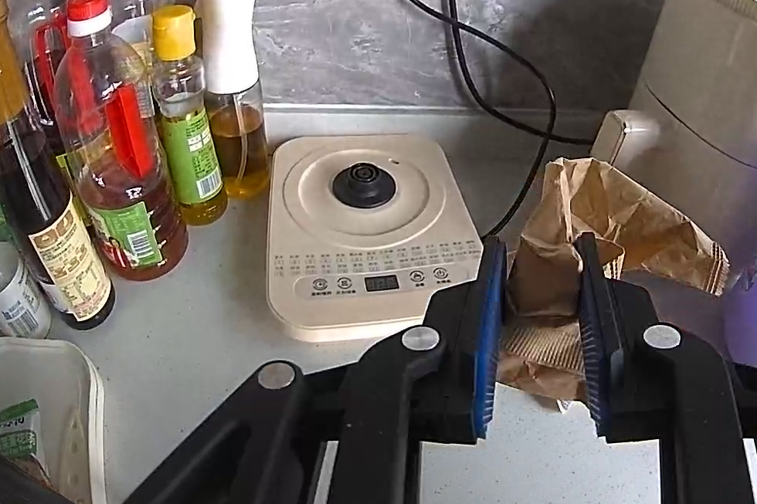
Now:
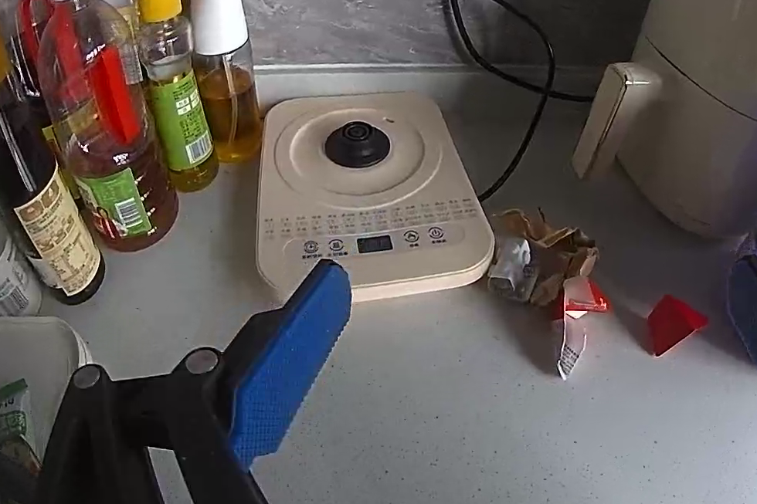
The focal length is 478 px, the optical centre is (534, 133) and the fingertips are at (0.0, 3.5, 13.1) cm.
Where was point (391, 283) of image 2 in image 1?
[397, 321]
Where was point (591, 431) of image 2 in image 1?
[589, 462]
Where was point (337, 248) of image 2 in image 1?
[346, 287]
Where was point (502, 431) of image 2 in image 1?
[504, 462]
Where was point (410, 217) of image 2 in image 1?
[416, 257]
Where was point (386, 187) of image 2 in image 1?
[392, 227]
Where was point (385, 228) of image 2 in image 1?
[391, 267]
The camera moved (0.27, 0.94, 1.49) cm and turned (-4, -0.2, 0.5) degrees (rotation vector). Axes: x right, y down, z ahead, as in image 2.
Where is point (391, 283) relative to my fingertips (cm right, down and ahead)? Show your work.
Match in image 1: (397, 321)
Lens distortion: too large to triangulate
Estimated depth ≈ 29.5 cm
Right of the camera ≈ -9.5 cm
Down from the camera ≈ 9.9 cm
From the fingertips = (right, down, depth) - fingertips = (-9.5, 9.9, 29.5) - (0.0, 3.5, 13.1) = (-9.5, 6.4, 16.4) cm
If I closed now, would that point be between the fingertips? no
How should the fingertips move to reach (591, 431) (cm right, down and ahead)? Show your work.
Match in image 1: (589, 462)
Lens distortion: too large to triangulate
Estimated depth ≈ 26.1 cm
Right of the camera ≈ 3.6 cm
Down from the camera ≈ 19.0 cm
From the fingertips = (right, down, depth) - fingertips = (3.6, 19.0, 26.1) - (0.0, 3.5, 13.1) = (3.6, 15.5, 13.0) cm
If I closed now, would that point be between the fingertips? no
